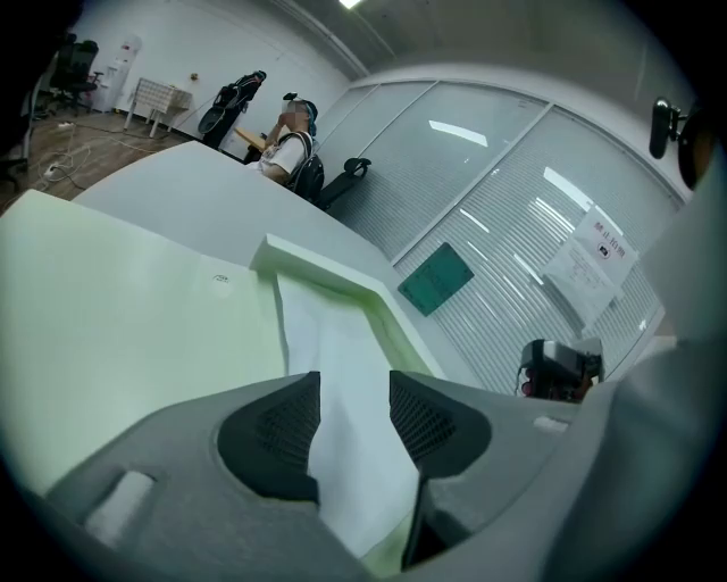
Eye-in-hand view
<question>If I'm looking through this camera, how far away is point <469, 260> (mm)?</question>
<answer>738</answer>
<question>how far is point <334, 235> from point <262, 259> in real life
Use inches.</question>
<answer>16.6</answer>
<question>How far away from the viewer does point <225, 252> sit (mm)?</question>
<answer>183</answer>
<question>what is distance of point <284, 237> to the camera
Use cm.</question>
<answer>32.5</answer>
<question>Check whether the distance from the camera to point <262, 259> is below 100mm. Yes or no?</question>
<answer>No</answer>
